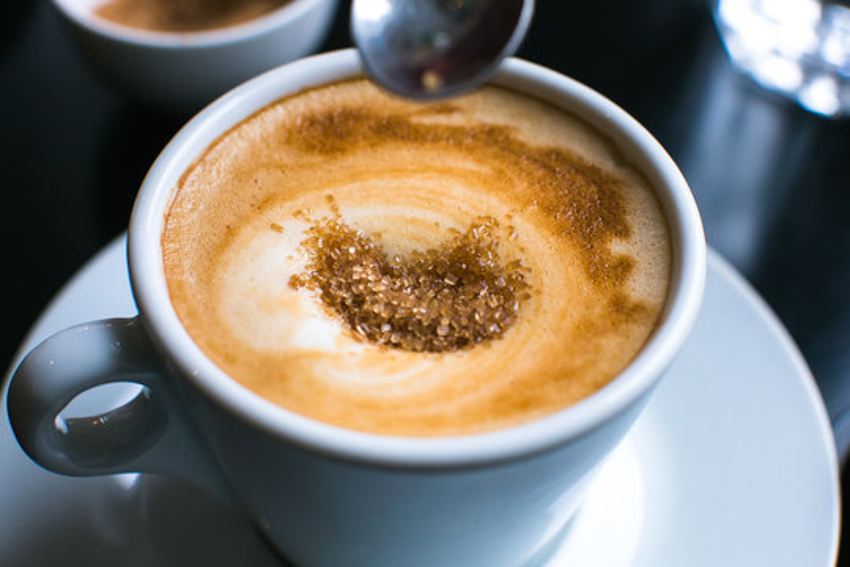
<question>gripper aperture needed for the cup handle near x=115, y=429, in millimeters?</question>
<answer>I'd estimate 26 millimeters.</answer>
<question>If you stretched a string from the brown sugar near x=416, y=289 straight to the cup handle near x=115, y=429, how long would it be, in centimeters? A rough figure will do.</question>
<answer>About 6 centimeters, straight-line.</answer>
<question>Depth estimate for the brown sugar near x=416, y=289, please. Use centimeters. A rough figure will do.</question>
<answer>About 23 centimeters from the camera.</answer>
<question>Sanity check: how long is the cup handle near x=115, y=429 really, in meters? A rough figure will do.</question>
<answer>It measures roughly 0.04 meters.</answer>
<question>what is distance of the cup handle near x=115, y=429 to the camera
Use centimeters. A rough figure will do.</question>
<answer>That's 23 centimeters.</answer>
